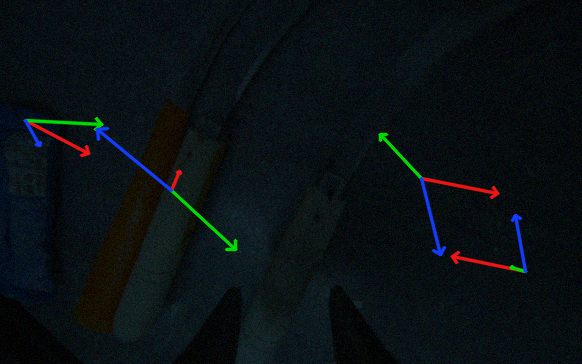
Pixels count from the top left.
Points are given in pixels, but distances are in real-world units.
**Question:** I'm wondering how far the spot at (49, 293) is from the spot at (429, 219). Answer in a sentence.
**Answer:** Between the spot at (429, 219) and the spot at (49, 293), the distance is 26.3 centimeters.

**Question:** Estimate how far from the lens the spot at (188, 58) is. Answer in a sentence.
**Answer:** The spot at (188, 58) lies at roughly 11.6 centimeters from the camera.

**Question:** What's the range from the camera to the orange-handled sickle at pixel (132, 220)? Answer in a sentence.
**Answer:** Relative to the camera, the orange-handled sickle at pixel (132, 220) sits at a depth of 12.1 centimeters.

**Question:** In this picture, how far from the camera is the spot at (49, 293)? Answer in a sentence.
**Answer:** Seen from the camera, the spot at (49, 293) lies at a depth of 15.3 centimeters.

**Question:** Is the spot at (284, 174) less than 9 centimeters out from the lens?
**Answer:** No

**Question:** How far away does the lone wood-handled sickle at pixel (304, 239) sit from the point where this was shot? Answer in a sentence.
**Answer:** The distance between the lens and the lone wood-handled sickle at pixel (304, 239) is 9.7 centimeters.

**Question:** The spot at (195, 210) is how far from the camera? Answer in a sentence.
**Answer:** Relative to the camera, the spot at (195, 210) sits at a depth of 11.4 centimeters.

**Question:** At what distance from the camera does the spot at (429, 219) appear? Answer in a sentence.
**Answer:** The picture puts the spot at (429, 219) at a depth of 10.4 centimeters.

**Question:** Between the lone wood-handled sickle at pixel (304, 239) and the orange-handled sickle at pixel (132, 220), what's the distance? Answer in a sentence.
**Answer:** The real-world distance between the lone wood-handled sickle at pixel (304, 239) and the orange-handled sickle at pixel (132, 220) is approximately 10.3 centimeters.

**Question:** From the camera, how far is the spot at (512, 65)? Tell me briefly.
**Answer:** The spot at (512, 65) is at a depth of 8.9 centimeters.

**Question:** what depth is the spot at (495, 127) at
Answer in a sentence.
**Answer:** Along the camera's viewing axis, the spot at (495, 127) is 9.4 centimeters out.

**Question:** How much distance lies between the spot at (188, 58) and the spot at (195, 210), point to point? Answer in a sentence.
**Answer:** Taking depth into account, the spot at (188, 58) and the spot at (195, 210) are 8.1 centimeters apart.

